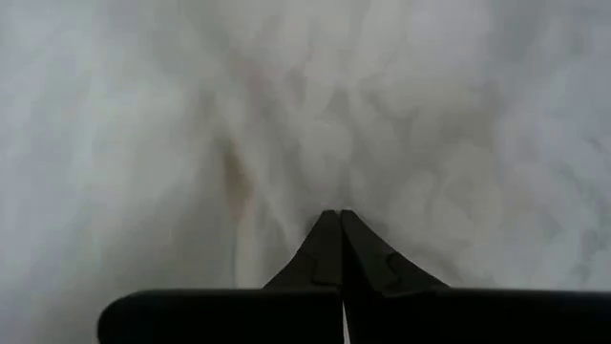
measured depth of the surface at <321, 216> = 0.099 meters
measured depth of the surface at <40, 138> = 0.112 meters
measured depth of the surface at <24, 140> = 0.112 meters
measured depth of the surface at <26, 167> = 0.114 meters
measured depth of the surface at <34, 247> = 0.117 meters
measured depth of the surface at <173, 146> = 0.113 meters
